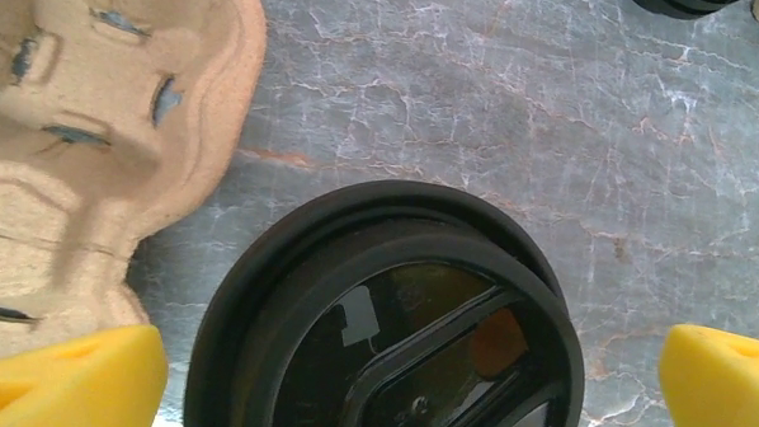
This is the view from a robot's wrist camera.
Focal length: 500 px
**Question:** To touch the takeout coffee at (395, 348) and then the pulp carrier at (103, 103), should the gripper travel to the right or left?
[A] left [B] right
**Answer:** [A] left

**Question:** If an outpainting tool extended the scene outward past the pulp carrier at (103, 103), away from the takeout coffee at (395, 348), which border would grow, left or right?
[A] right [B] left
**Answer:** [B] left

